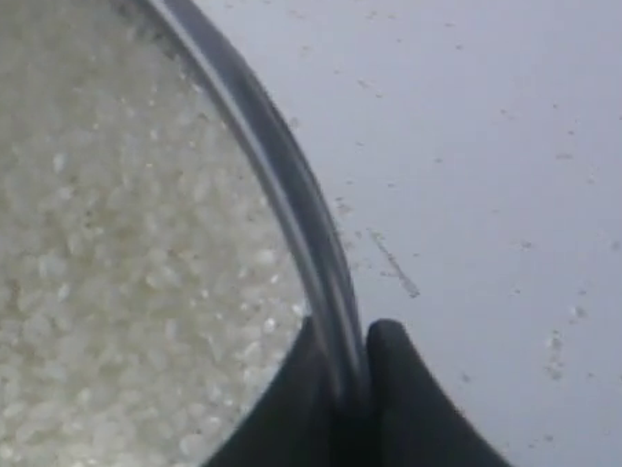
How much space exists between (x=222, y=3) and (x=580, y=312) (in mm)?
212

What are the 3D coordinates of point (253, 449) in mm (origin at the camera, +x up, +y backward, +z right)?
(-26, -84, -7)

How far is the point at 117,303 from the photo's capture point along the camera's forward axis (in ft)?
0.432

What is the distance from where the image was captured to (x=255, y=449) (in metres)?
0.084

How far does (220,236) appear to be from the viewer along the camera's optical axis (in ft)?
0.415

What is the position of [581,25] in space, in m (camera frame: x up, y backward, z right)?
(0.095, -0.303, 0.123)

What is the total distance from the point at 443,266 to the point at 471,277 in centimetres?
1.3

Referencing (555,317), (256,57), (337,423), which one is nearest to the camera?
(337,423)

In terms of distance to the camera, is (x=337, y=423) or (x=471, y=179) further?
(x=471, y=179)

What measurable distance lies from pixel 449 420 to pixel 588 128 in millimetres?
242

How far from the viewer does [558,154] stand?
0.977ft

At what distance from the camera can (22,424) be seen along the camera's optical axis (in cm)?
13.7

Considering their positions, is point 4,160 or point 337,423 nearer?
point 337,423

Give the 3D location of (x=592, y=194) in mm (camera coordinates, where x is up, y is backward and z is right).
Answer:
(17, -295, 125)

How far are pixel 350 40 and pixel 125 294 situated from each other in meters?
0.212

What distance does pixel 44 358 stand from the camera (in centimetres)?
13.5

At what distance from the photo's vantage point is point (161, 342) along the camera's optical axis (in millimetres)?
132

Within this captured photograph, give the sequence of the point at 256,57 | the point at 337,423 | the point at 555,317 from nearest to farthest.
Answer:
the point at 337,423 < the point at 555,317 < the point at 256,57

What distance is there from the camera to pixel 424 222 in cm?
29.8

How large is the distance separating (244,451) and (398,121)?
0.781ft

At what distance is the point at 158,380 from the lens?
133 millimetres

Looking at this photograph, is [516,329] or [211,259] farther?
[516,329]
